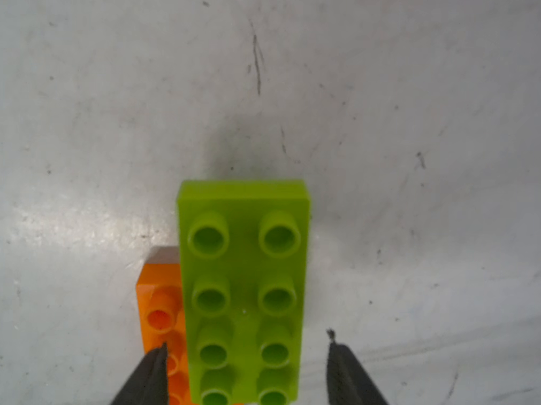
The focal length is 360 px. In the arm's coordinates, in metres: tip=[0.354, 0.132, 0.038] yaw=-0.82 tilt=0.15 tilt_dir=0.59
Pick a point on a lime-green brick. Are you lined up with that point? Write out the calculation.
Lime-green brick: at (243, 287)
Spot straight below the gripper: (252, 357)
Error right in the image ≈ -0.002 m
Error up in the image ≈ 0.021 m
Image right, in the arm's axes = (cos(yaw), sin(yaw)) = (cos(-0.82), sin(-0.82)) = (0.682, -0.731)
Image up, in the arm's axes = (-sin(yaw), cos(yaw)) = (0.731, 0.682)
Move = error right · image right + error up · image up = -0.002 · (0.682, -0.731) + 0.021 · (0.731, 0.682) = (0.014, 0.016) m
New position = tip + move = (0.354, 0.132) + (0.014, 0.016) = (0.368, 0.148) m
Length of the move = √(0.014² + 0.016²) = 0.021 m
Lined up (within 0.02 m)? 0.021 ≥ 0.02, so no
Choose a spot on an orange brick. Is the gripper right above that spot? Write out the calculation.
Orange brick: at (159, 314)
Spot straight below the gripper: (252, 357)
Error right in the image ≈ -0.027 m
Error up in the image ≈ 0.005 m
Image right, in the arm's axes = (cos(yaw), sin(yaw)) = (cos(-0.82), sin(-0.82)) = (0.682, -0.731)
Image up, in the arm's axes = (-sin(yaw), cos(yaw)) = (0.731, 0.682)
Move = error right · image right + error up · image up = -0.027 · (0.682, -0.731) + 0.005 · (0.731, 0.682) = (-0.015, 0.023) m
New position = tip + move = (0.354, 0.132) + (-0.015, 0.023) = (0.339, 0.155) m
Length of the move = √((-0.015)² + 0.023²) = 0.027 m
Lined up (within 0.02 m)? 0.027 ≥ 0.02, so no
